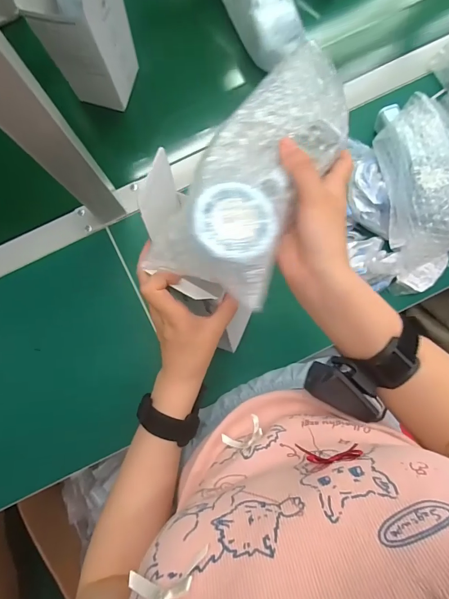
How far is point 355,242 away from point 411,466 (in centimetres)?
36.3

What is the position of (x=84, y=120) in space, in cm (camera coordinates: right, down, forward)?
(-27.7, -35.1, 72.3)

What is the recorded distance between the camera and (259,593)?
16.3cm

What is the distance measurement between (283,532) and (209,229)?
18.3 cm

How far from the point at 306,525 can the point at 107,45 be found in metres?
0.53

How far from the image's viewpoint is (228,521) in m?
0.20

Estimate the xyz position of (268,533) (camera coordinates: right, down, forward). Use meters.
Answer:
(0.023, 0.121, 0.184)

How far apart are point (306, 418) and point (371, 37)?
2.704 feet

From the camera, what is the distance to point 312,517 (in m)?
0.19

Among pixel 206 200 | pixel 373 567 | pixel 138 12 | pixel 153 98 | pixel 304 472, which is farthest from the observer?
pixel 153 98

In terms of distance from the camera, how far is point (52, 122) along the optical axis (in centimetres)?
30.0

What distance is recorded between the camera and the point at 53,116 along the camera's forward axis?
298mm

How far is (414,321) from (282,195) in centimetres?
15.1

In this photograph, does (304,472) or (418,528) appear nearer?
(418,528)

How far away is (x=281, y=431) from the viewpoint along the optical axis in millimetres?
303

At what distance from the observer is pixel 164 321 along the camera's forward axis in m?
0.33

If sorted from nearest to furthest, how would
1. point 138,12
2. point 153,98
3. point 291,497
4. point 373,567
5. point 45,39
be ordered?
point 373,567, point 291,497, point 45,39, point 138,12, point 153,98

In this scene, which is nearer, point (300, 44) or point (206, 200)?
point (206, 200)

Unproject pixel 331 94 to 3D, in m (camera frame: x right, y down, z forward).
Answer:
(0.085, -0.163, 0.294)

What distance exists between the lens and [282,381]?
443mm

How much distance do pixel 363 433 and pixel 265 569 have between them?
0.16m

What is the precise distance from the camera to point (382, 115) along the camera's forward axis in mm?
511

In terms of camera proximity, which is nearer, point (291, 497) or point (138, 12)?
point (291, 497)
